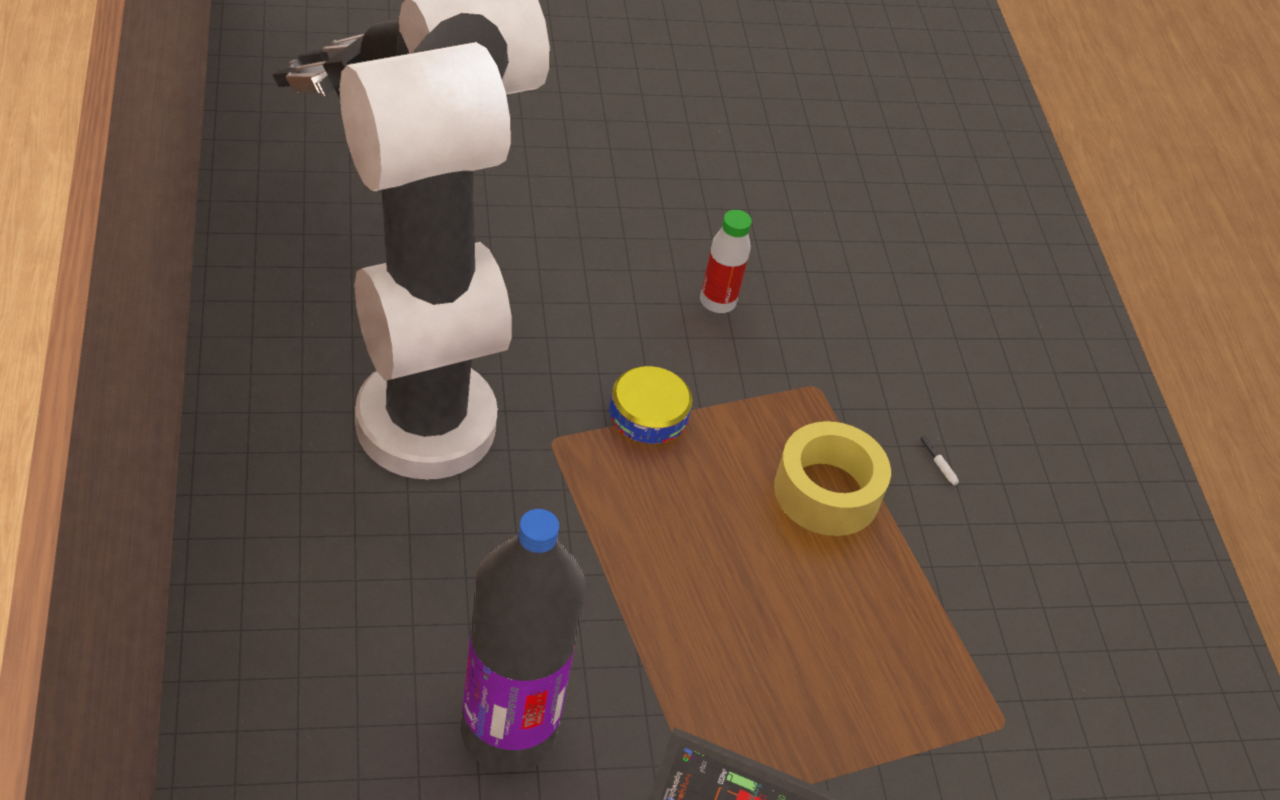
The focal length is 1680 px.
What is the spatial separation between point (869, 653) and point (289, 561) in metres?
0.565

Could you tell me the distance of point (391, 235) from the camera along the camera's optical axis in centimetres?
151.8

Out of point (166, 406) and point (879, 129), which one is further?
point (879, 129)

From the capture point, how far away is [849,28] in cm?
228.6

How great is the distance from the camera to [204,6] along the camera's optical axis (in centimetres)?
202.8

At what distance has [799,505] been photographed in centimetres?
169.7

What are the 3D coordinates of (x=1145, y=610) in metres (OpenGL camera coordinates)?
(0.514, -0.214, -1.703)

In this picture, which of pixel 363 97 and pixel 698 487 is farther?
pixel 698 487

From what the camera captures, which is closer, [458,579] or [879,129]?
[458,579]

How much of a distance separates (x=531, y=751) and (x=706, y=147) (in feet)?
2.923

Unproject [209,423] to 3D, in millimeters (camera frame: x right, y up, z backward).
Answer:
(-436, -24, -1699)

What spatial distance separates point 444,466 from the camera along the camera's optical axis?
1.675m

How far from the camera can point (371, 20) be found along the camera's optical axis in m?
2.158

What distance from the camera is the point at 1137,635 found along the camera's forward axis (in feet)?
5.516

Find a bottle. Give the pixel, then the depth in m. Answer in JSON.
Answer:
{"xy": [521, 646], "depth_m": 1.335}

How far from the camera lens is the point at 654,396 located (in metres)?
1.756

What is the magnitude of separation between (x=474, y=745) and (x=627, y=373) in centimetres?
46.3

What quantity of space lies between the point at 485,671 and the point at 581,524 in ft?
1.047
